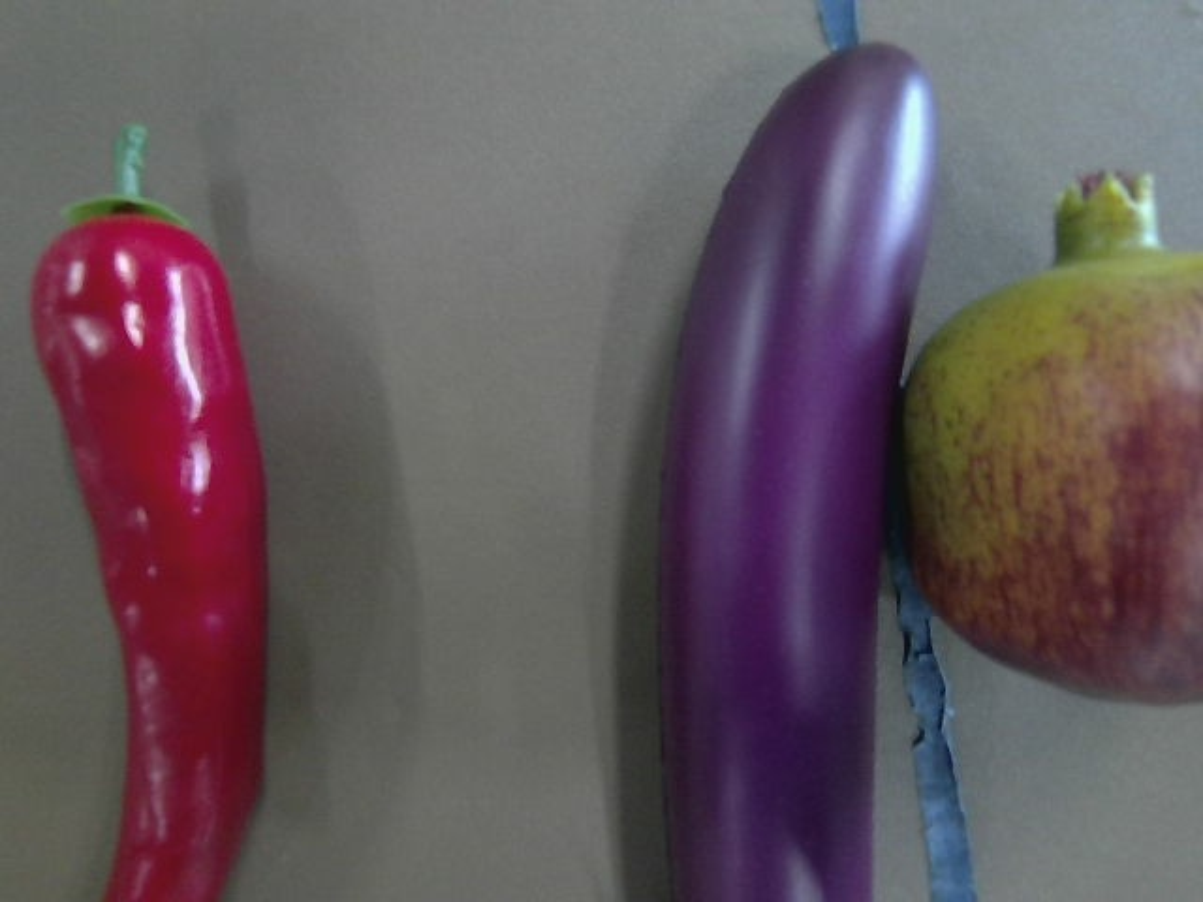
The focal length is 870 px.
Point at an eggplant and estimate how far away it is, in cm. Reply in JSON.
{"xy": [796, 327], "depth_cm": 15.1}
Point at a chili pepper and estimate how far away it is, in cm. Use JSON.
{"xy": [136, 337], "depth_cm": 15.5}
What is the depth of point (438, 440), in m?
0.18
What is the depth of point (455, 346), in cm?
18.5
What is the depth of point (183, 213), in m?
0.18
